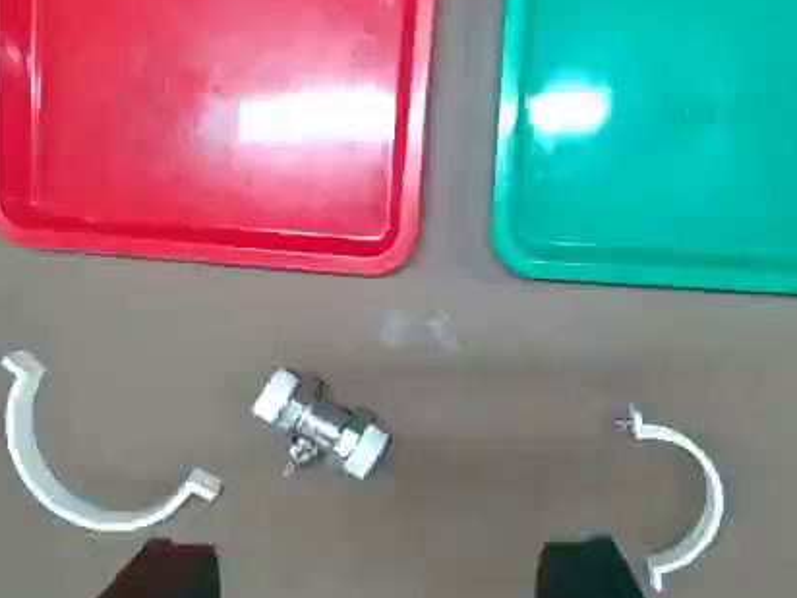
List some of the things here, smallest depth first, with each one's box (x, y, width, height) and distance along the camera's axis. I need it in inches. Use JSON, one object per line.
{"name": "metal valve", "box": [251, 368, 140, 112], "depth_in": 22.3}
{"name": "white curved plastic clip", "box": [617, 406, 108, 186], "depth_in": 23.5}
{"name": "white curved plastic clip", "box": [2, 350, 220, 182], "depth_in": 24.0}

